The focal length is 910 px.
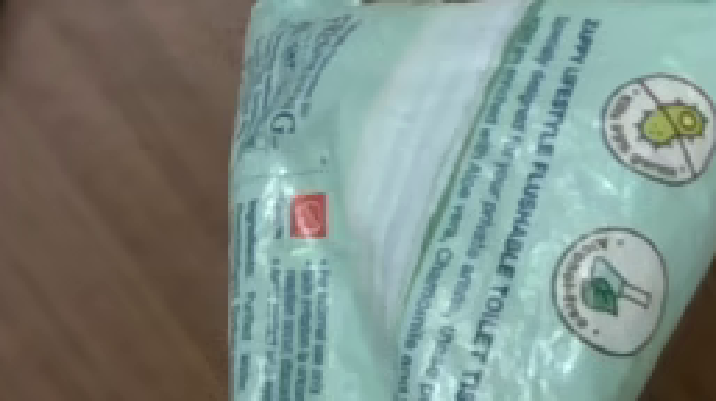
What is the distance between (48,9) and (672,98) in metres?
0.112

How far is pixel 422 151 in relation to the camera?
103mm

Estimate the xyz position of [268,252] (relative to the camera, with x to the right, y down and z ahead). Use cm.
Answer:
(-1.1, 0.7, 11.4)

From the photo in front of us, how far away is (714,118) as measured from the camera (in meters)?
0.090

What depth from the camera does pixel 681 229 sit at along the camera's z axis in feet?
0.287

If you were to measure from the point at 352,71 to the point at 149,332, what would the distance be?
0.066 m

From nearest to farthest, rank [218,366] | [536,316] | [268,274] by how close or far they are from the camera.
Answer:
[536,316], [268,274], [218,366]

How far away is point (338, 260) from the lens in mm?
108

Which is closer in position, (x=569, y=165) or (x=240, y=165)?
(x=569, y=165)

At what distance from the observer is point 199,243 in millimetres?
156

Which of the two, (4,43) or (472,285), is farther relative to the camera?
(4,43)

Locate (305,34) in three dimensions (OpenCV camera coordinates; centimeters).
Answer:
(-0.6, -2.2, 12.3)

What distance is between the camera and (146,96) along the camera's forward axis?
160mm

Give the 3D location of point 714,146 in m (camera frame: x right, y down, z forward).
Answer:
(0.036, -0.006, 0.089)

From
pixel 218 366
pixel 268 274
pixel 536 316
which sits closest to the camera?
pixel 536 316

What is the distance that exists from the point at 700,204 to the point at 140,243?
0.326 ft

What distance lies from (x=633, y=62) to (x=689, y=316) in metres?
0.066

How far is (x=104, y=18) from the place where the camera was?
162 mm

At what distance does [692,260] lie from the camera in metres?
0.088

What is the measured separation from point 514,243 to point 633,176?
0.045ft

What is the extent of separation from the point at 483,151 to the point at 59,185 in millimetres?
89

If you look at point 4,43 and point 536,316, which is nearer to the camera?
point 536,316

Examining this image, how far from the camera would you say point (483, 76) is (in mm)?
102
